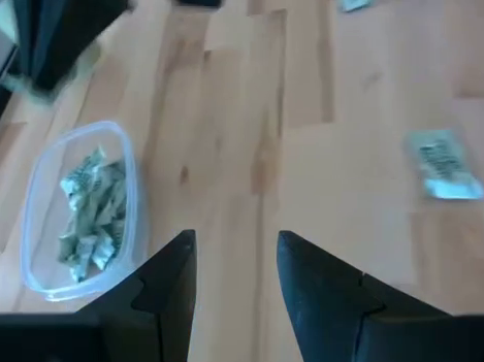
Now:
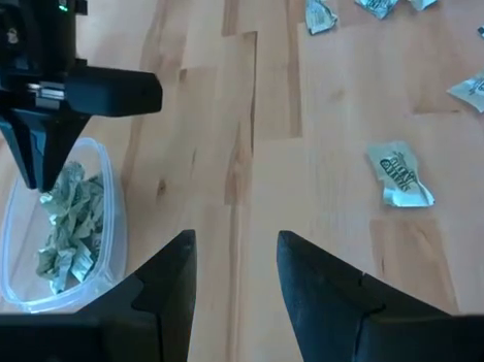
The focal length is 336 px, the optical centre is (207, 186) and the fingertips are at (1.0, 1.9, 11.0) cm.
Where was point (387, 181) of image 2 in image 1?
[429, 171]
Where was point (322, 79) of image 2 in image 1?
[356, 61]
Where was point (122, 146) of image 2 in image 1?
[143, 131]
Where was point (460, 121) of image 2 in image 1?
out of view
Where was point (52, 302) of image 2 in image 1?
[73, 291]
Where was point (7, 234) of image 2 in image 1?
[28, 220]
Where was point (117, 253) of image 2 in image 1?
[139, 241]
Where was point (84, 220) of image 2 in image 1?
[104, 206]
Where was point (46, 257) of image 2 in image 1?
[67, 244]
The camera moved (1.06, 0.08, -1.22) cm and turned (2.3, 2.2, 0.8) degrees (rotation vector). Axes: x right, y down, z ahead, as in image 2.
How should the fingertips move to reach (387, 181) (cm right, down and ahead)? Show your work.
Same point in image 1: (429, 171)
Lens distortion: small
Without the rotation = (429, 171) rotated by (-2.3, -2.2, -0.8) degrees = (411, 182)
Shift in x = 411 - 387 = 24 px
Pixels from centre = 411 - 207 = 204 px
Depth = (focal length * move right - pixels from centre * move ahead) / shift = (336 * 1.06 - 204 * (-1.22)) / 24 = (356.16 - (-248.88)) / 24 = 605.04 / 24 = 25.2 cm
Right of the camera ~ 13.7 cm
Down from the camera ~ -0.4 cm
From the fingertips = (right, down, depth) - fingertips = (13.7, -0.4, 25.2) - (1.0, 1.9, 11.0) = (12.7, -2.3, 14.2) cm
Between the fingers? no
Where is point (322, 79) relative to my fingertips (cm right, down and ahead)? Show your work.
Same point in image 1: (356, 61)
Lens distortion: small, but the parallax is too slight for a reliable depth
Depth ~ 31.6 cm
Right of the camera = (x - centre x) * depth / focal length = (322 - 207) * 31.6 / 336 = 10.8 cm
Down from the camera = (y - centre y) * depth / focal length = (79 - 186) * 31.6 / 336 = -10.1 cm
From the fingertips = (right, down, depth) - fingertips = (10.8, -10.1, 31.6) - (1.0, 1.9, 11.0) = (9.8, -12.0, 20.6) cm
Between the fingers? no
